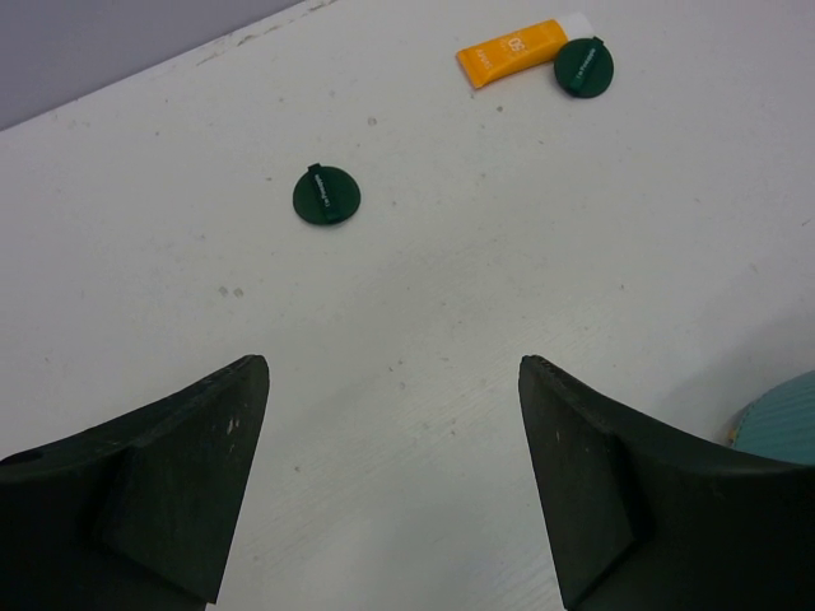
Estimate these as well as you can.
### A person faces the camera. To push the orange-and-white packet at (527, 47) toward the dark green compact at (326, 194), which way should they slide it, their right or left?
right

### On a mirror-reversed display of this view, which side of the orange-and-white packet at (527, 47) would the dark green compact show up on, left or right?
right

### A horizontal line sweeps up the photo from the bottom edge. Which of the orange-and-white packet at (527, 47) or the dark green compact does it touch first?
the dark green compact

